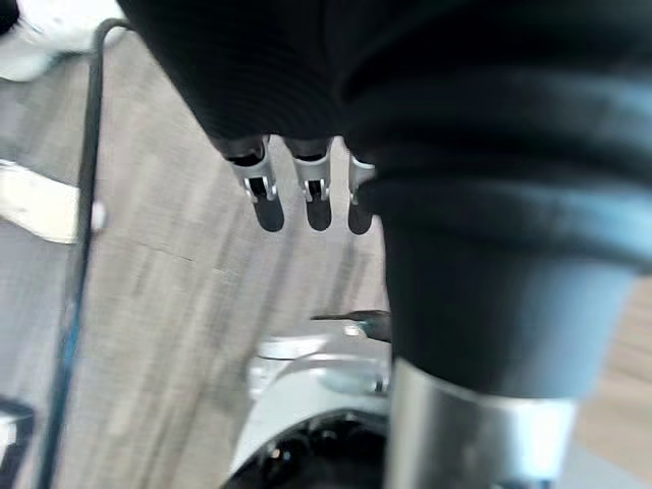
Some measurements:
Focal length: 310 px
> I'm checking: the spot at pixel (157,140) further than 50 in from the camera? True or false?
False.
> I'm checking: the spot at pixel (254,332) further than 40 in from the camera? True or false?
False.
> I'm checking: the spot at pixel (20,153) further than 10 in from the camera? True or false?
True.
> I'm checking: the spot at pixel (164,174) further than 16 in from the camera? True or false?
True.
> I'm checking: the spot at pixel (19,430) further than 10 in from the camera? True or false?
True.
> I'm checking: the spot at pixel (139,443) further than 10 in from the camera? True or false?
True.
